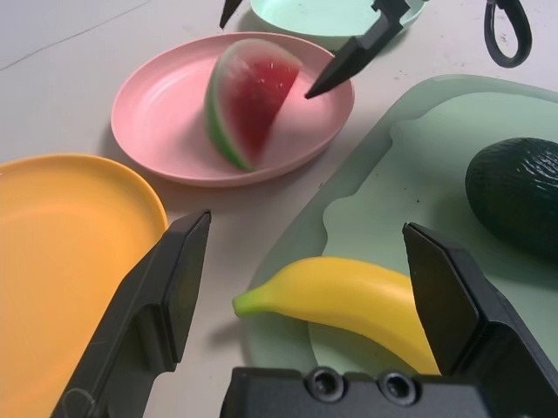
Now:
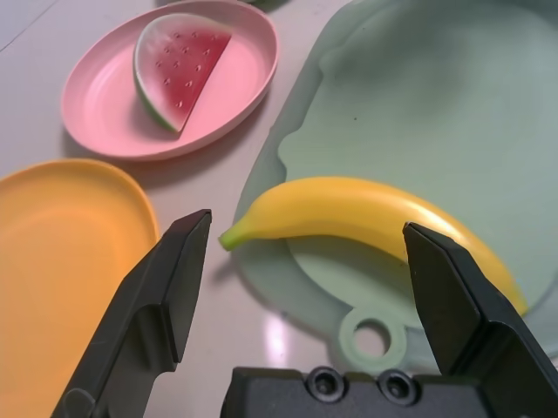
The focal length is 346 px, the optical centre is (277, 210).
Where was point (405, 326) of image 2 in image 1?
out of view
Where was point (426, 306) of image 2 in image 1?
on the gripper
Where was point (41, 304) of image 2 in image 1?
[22, 308]
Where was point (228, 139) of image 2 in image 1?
[273, 184]
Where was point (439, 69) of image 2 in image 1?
hidden
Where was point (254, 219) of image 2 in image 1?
[279, 291]
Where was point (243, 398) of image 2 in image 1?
on the gripper
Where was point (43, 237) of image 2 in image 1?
[51, 233]
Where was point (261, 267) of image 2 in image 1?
[270, 345]
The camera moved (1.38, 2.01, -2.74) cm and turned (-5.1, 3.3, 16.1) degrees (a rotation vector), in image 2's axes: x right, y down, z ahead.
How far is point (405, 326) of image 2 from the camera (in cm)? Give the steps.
Match in image 1: out of view, so can't triangulate
Depth ≈ 18.2 cm
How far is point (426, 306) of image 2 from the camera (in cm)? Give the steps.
Match in image 1: it moves with the camera, so can't triangulate
Depth ≈ 10.5 cm
